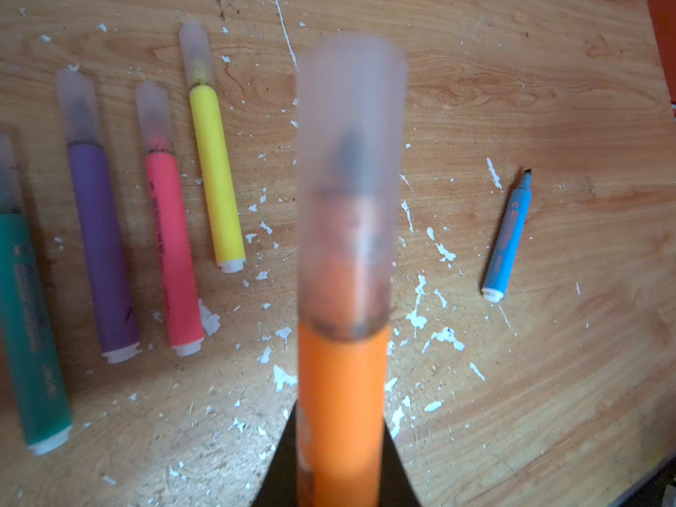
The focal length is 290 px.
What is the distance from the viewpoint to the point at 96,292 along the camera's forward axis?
13.5cm

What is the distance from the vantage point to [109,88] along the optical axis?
153 mm

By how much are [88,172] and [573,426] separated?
0.398 meters

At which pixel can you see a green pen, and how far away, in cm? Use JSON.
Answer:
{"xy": [25, 319], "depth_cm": 12.4}

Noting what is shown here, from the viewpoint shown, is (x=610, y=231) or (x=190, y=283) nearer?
(x=190, y=283)

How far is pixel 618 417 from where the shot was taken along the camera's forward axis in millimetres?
296

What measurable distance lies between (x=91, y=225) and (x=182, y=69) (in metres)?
0.100

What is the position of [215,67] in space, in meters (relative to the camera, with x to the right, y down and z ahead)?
(-0.077, -0.108, 0.176)

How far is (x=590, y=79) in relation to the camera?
1.121 ft

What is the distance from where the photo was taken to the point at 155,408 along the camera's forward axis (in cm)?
14.9

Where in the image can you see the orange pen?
(340, 391)

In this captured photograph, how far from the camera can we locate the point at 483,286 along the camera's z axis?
0.244 meters

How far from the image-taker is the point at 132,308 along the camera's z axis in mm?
142

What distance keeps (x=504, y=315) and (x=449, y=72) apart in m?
0.200

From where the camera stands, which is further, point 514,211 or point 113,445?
point 514,211

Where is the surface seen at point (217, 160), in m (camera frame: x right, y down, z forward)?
(-0.068, -0.049, 0.160)

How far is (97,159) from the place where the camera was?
0.457ft

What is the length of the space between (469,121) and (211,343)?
26.0 centimetres
